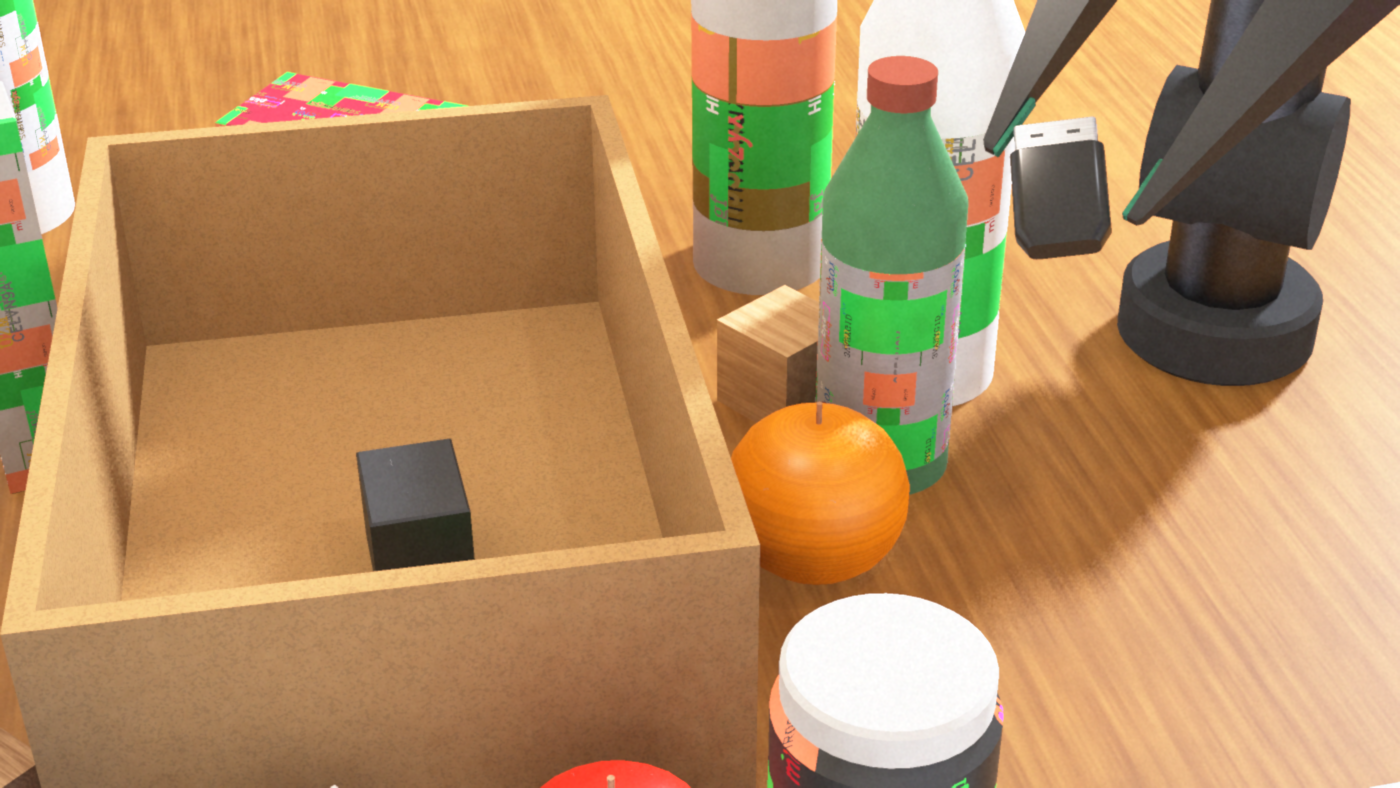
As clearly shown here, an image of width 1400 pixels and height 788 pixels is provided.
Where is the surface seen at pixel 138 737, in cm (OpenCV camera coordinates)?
(-19.8, 12.1, 68.6)

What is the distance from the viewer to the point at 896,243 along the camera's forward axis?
836 mm

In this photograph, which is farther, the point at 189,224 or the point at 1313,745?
the point at 189,224

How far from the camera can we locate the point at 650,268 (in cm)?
85.2

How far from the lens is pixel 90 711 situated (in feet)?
2.216

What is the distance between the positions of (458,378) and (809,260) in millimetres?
208

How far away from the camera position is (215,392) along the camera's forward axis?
0.983 meters

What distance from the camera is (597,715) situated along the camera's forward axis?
2.361ft

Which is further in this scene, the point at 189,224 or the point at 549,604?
the point at 189,224

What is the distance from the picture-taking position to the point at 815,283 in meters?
1.076

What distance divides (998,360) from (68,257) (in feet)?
1.516

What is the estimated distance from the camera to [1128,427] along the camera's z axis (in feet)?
3.145

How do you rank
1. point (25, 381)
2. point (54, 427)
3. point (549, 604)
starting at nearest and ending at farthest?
point (549, 604) → point (54, 427) → point (25, 381)

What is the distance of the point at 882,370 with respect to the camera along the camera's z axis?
2.862 feet

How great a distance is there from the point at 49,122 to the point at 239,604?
1.789 feet

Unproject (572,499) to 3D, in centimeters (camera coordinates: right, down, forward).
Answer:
(-6.0, 4.9, 90.6)

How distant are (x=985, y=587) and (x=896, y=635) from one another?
260mm
